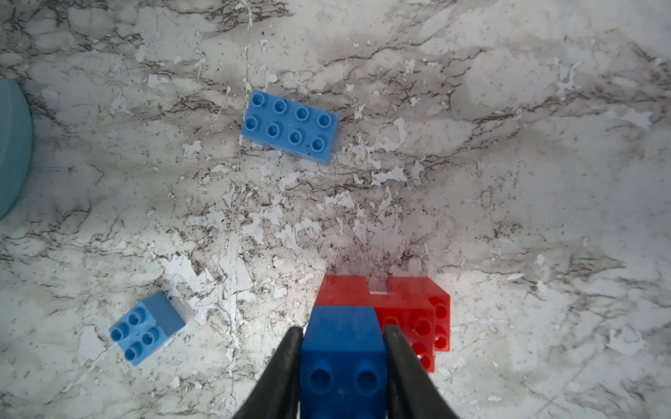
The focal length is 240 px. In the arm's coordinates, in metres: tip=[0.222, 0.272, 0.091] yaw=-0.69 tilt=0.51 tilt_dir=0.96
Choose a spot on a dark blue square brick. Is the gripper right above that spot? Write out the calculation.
Dark blue square brick: pixel (343, 348)
Spot straight below the gripper: (338, 342)
Offset right in the image: about 0.002 m
Offset up in the image: about 0.008 m (measured parallel to the ground, though from here the point appears below the landing spot)
Image right, in the arm's axes = (cos(yaw), sin(yaw)) = (cos(-0.69), sin(-0.69)) = (0.771, -0.637)
Image up, in the arm's axes = (-sin(yaw), cos(yaw)) = (0.637, 0.771)
Move = offset right * image right + offset up * image up = 0.002 * (0.771, -0.637) + 0.008 * (0.637, 0.771) = (0.007, 0.005) m
New position = tip + move = (0.222, 0.272) + (0.007, 0.005) = (0.229, 0.277) m
Distance to move = sqrt(0.007^2 + 0.005^2) = 0.009 m
Lined up (within 0.02 m)? 0.009 < 0.02, so yes
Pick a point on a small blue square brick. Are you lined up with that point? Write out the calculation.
Small blue square brick: pixel (146, 328)
Spot straight below the gripper: (338, 342)
Offset right in the image: about -0.140 m
Offset up in the image: about -0.027 m (measured parallel to the ground, though from here the point appears above the landing spot)
Image right, in the arm's axes = (cos(yaw), sin(yaw)) = (cos(-0.69), sin(-0.69)) = (0.771, -0.637)
Image up, in the arm's axes = (-sin(yaw), cos(yaw)) = (0.637, 0.771)
Move = offset right * image right + offset up * image up = -0.140 * (0.771, -0.637) + (-0.027) * (0.637, 0.771) = (-0.125, 0.068) m
New position = tip + move = (0.222, 0.272) + (-0.125, 0.068) = (0.097, 0.340) m
Distance to move = sqrt((-0.125)^2 + 0.068^2) = 0.142 m
Lined up (within 0.02 m)? 0.142 >= 0.02, so no
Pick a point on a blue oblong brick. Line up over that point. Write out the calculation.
Blue oblong brick: pixel (290, 126)
Spot straight below the gripper: (338, 342)
Offset right in the image: about -0.037 m
Offset up in the image: about 0.107 m
Image right, in the arm's axes = (cos(yaw), sin(yaw)) = (cos(-0.69), sin(-0.69)) = (0.771, -0.637)
Image up, in the arm's axes = (-sin(yaw), cos(yaw)) = (0.637, 0.771)
Move = offset right * image right + offset up * image up = -0.037 * (0.771, -0.637) + 0.107 * (0.637, 0.771) = (0.040, 0.106) m
New position = tip + move = (0.222, 0.272) + (0.040, 0.106) = (0.262, 0.378) m
Distance to move = sqrt(0.040^2 + 0.106^2) = 0.113 m
Lined up before moving (within 0.02 m)? 0.113 >= 0.02, so no
